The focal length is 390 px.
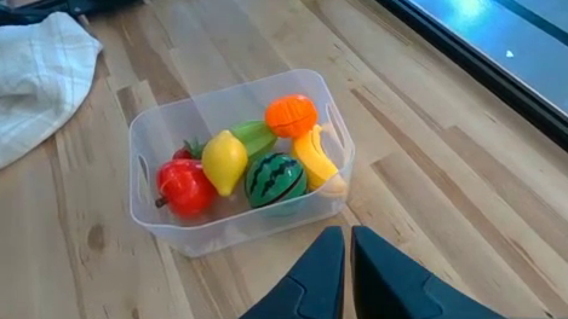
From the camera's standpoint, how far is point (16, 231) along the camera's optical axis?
444 millimetres

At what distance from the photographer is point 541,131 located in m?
0.419

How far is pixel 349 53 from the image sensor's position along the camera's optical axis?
559 mm

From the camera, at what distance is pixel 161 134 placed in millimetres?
437

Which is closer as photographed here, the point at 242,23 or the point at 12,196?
the point at 12,196

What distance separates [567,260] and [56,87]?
623 mm

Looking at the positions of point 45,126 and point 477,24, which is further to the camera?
point 477,24

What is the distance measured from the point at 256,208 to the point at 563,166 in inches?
12.56

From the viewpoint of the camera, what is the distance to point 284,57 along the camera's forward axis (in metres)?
0.576

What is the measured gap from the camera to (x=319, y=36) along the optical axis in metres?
0.595

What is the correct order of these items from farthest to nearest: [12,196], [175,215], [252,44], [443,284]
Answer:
1. [252,44]
2. [12,196]
3. [175,215]
4. [443,284]

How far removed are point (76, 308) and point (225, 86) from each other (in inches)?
12.59

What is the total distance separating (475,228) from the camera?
0.359 meters

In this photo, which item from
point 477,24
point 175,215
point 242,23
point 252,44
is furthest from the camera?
point 477,24

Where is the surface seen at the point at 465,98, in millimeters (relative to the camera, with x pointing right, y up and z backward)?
(222, 75, -469)

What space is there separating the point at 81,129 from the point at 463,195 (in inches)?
18.73

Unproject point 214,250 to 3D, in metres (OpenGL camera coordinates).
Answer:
(-0.066, -0.089, -0.386)

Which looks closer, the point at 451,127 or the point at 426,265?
the point at 426,265

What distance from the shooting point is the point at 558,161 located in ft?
1.280

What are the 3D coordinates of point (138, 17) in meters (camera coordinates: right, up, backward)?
(-0.249, 0.245, -0.709)

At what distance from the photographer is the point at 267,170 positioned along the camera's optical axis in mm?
371

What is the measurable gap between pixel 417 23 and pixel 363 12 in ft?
0.308

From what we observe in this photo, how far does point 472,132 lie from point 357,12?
0.959 feet
